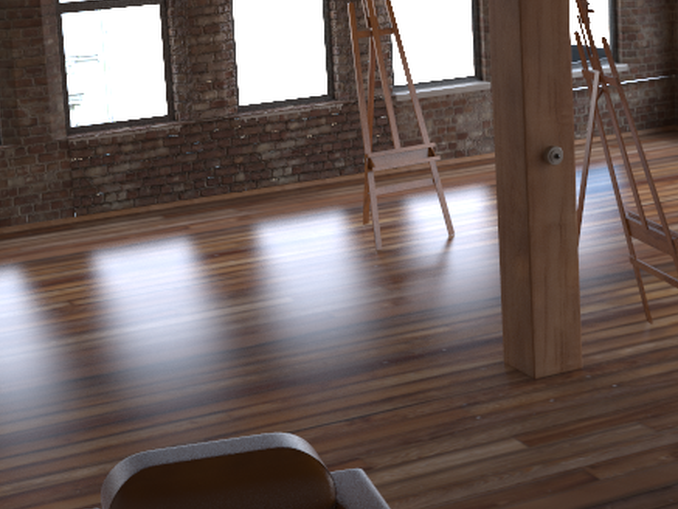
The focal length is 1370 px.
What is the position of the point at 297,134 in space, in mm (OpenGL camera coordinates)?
(-354, 1017, -11630)

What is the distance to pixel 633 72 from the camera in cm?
1300

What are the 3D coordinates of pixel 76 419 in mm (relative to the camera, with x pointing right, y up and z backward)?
(-1304, -814, -6921)

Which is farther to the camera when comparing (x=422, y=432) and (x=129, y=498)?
(x=422, y=432)

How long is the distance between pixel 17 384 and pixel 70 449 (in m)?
1.01

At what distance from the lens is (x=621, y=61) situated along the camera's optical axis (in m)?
13.0

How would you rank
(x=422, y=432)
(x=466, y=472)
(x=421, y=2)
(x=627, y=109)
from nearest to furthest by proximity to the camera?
1. (x=466, y=472)
2. (x=422, y=432)
3. (x=627, y=109)
4. (x=421, y=2)

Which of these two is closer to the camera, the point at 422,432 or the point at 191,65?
the point at 422,432

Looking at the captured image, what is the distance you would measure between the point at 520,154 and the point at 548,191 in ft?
0.78

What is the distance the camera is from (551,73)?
6.83 meters

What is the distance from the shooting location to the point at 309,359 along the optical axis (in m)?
7.61

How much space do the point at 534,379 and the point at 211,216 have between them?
4.31 metres

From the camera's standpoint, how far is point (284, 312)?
8.42 metres

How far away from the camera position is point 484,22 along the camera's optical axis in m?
12.3

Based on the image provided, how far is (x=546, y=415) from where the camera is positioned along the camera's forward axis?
6725 millimetres

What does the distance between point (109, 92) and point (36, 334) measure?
129 inches

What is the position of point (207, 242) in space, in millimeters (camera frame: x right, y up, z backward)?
(-967, 87, -10109)

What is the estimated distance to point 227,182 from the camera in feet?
37.6

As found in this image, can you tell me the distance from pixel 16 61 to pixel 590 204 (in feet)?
14.9

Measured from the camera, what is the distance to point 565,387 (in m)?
7.06

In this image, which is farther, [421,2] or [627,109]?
[421,2]

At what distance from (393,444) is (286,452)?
191 centimetres

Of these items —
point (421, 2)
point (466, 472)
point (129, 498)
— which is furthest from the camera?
point (421, 2)
